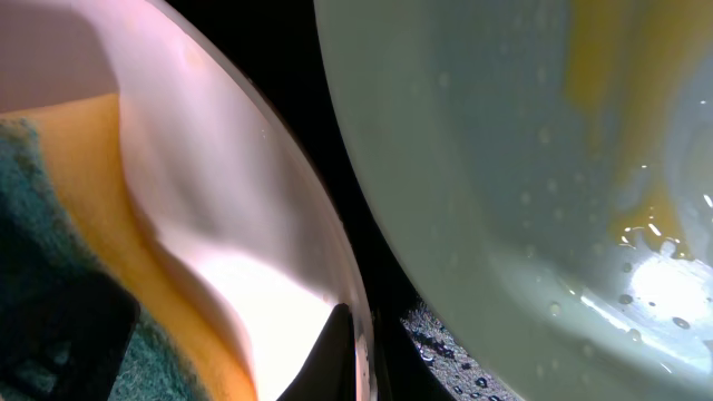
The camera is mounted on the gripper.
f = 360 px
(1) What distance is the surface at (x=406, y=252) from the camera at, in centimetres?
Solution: The surface at (x=406, y=252) sits about 8.4 cm away.
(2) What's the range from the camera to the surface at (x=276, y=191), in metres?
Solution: About 0.088 m from the camera.
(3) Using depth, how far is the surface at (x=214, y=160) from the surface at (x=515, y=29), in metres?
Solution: Just about 0.071 m.
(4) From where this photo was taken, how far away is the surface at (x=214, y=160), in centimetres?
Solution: 8.9 cm.
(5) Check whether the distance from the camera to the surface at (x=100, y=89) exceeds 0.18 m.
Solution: no
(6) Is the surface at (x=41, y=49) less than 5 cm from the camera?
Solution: no
